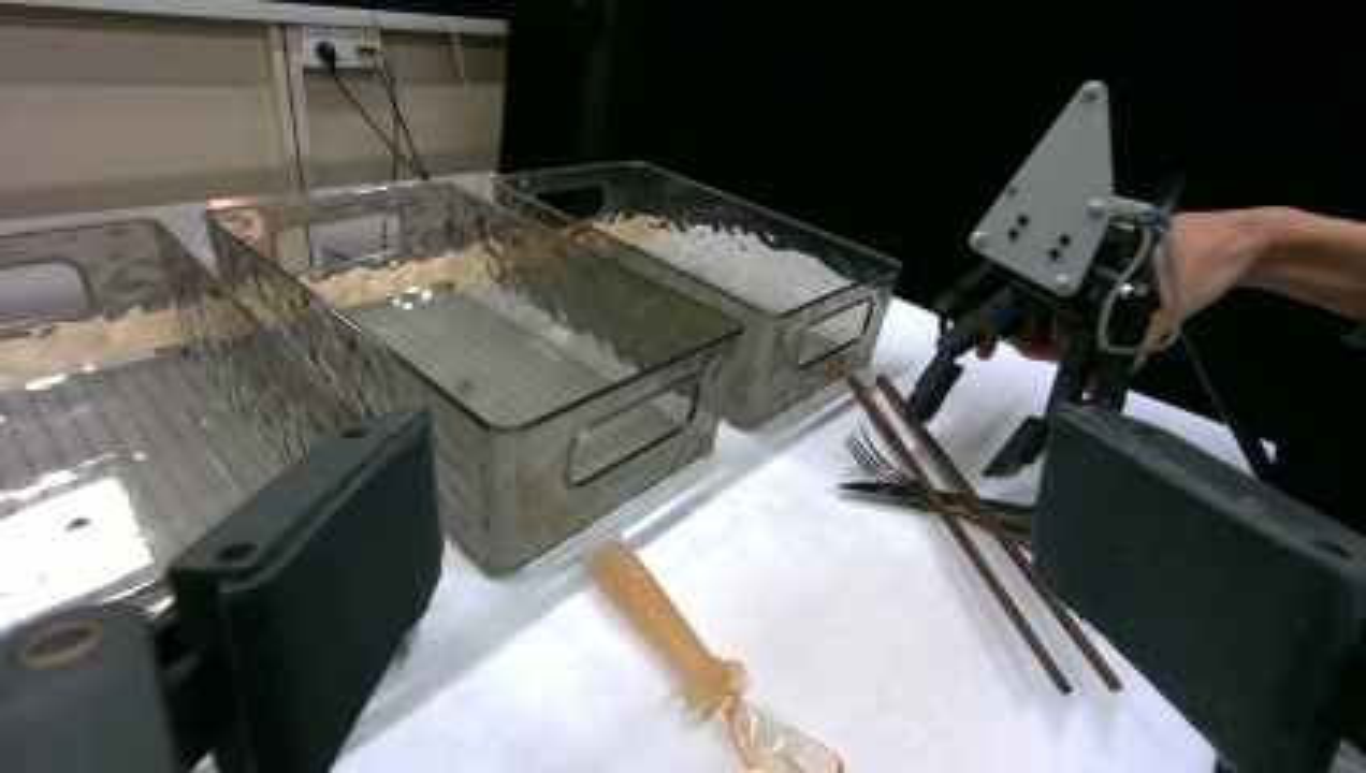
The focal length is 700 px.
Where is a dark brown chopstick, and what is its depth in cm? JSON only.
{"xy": [855, 384], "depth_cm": 46.0}
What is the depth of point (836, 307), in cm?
41.1
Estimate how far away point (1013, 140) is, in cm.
91.3
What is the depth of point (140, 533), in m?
0.28
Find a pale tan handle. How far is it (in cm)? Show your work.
Location: (713, 674)
Edge pixels: (590, 553), (727, 698)
Apparent span = √((727 − 590)² + (698 − 553)²) = 199 px
Physical span ≈ 7.9 cm
Distance from the camera = focal length × physical span / apparent span = 700 × 7.9 / 199 = 27.8 cm
